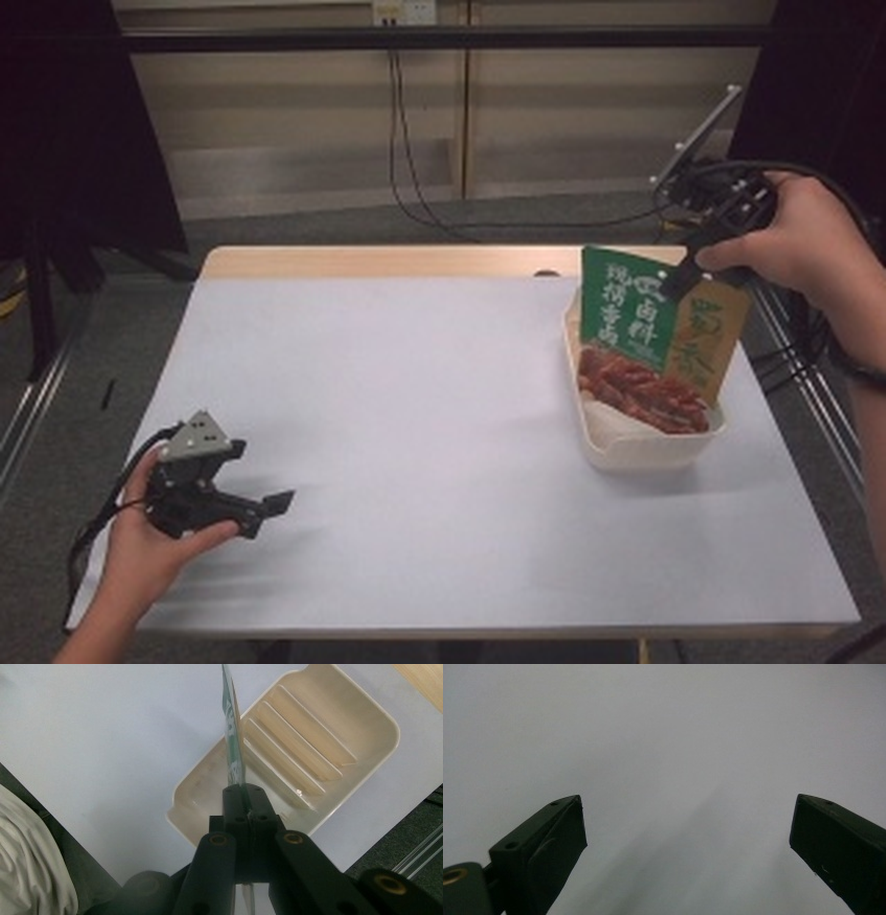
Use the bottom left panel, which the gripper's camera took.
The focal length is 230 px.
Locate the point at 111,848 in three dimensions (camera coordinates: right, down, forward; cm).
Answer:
(-16.9, 9.1, 34.8)

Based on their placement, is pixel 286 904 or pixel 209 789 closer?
pixel 286 904

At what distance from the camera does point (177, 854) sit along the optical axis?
340 mm

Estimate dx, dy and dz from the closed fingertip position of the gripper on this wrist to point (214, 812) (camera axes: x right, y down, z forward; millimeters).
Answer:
(-18, 26, 216)

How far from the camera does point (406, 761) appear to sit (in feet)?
1.000

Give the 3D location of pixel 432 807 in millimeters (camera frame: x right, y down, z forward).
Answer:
(844, 74, 903)

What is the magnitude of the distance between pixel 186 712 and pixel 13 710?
26.9 cm

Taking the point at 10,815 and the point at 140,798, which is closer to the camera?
the point at 140,798

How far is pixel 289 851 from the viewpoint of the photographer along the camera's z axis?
66 millimetres

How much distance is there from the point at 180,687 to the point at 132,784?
158 mm

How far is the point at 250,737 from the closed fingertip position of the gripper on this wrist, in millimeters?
211

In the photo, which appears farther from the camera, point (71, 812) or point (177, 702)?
point (71, 812)

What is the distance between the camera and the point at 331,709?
276mm

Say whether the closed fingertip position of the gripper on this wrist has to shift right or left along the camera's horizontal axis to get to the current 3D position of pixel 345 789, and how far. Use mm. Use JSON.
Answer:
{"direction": "right", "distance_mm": 123}

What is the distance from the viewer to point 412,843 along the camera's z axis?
0.919 metres

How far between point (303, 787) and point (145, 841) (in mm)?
241

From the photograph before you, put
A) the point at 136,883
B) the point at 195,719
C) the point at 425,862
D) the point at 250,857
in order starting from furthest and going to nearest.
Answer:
the point at 425,862, the point at 195,719, the point at 250,857, the point at 136,883

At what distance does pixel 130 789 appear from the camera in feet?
1.113

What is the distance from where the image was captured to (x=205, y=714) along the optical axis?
0.324m

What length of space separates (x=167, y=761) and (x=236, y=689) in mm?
142

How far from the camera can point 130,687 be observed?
1.083 feet

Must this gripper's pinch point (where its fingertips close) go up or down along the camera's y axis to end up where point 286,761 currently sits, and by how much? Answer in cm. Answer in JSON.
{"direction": "up", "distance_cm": 4.3}

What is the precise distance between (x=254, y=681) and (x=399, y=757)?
8.81 inches

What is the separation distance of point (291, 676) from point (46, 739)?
1.191 feet

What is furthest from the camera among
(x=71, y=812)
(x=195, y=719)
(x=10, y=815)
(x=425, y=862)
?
(x=425, y=862)

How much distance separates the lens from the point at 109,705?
334 millimetres

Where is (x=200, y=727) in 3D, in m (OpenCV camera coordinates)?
(-0.030, -0.089, 0.326)
